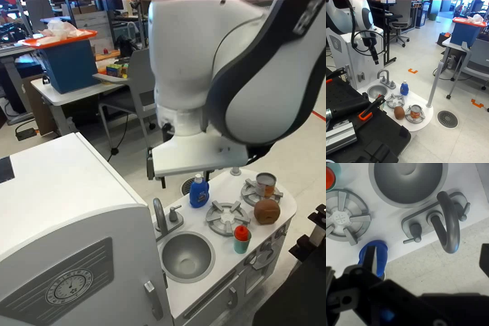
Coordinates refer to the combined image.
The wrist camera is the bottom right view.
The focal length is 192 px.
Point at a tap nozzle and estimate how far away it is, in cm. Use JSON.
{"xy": [453, 227], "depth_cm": 29.8}
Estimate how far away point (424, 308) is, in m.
0.076
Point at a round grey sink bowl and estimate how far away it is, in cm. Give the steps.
Location: (371, 172)
Opposite edges: (368, 172), (447, 172)
Span in the image = 447 - 368 = 79 px
Physical span: about 16.6 cm
Depth = focal length * physical span / span in the image = 192 * 16.6 / 79 = 40.3 cm
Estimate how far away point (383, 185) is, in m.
0.430
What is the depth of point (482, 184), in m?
0.410
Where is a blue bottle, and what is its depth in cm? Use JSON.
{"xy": [382, 252], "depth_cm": 45.8}
